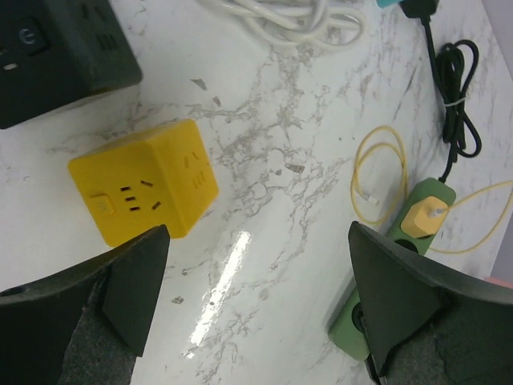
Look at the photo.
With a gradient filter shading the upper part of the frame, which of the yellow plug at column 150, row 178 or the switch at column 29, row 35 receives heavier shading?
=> the switch
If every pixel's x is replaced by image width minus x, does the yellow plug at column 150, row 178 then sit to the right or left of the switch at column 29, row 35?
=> left
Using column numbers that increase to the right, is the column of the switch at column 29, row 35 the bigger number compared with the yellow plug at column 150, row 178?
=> no
